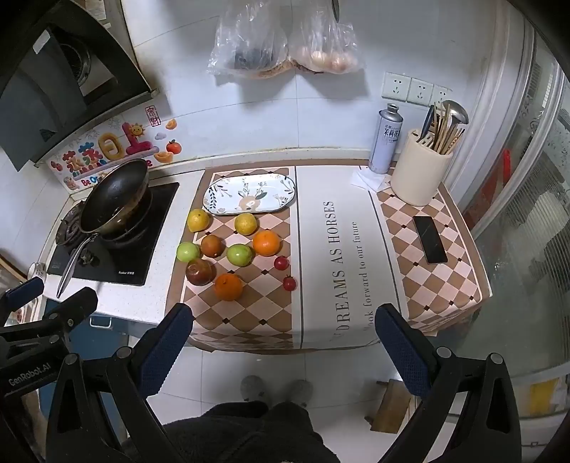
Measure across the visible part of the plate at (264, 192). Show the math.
Physical size ≈ 27.9 cm
Edges: (203, 197), (295, 191)
Size in the image = √((295 - 203)² + (197 - 191)²) = 92 px
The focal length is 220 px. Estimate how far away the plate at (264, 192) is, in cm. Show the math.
Distance from the camera = focal length · physical size / size in the image = 220 · 27.9 / 92 = 66.7 cm
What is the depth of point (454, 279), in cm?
45.4
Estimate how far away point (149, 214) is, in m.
0.65
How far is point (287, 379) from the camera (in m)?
1.01
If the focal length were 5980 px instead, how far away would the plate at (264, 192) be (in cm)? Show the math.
Distance from the camera = focal length · physical size / size in the image = 5980 · 27.9 / 92 = 1813.5 cm
